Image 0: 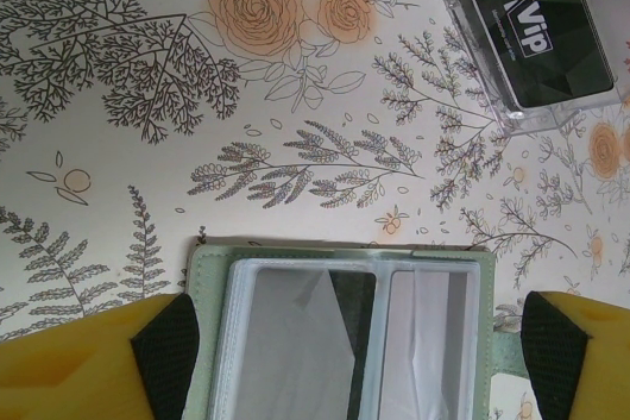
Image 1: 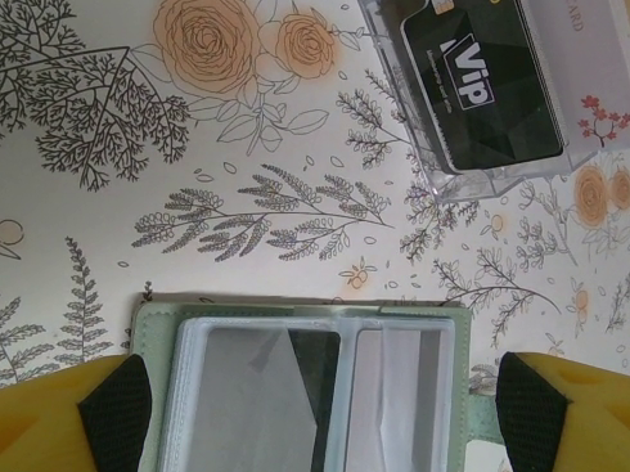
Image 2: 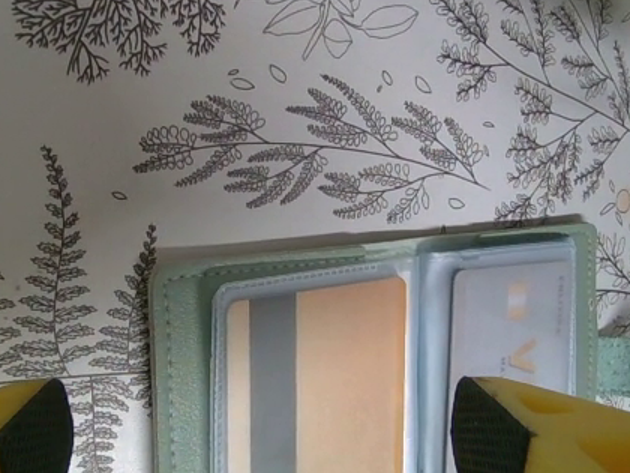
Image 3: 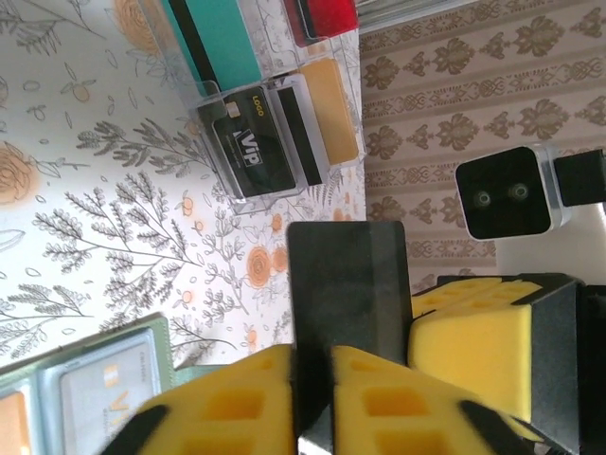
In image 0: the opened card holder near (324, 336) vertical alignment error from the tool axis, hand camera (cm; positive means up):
-8
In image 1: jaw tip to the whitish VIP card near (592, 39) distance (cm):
17
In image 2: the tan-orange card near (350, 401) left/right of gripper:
right
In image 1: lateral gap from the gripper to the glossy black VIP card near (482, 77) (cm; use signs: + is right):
+7
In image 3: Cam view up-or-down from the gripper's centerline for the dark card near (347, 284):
up
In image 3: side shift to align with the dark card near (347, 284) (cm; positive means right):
+1
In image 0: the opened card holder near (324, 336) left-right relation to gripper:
left
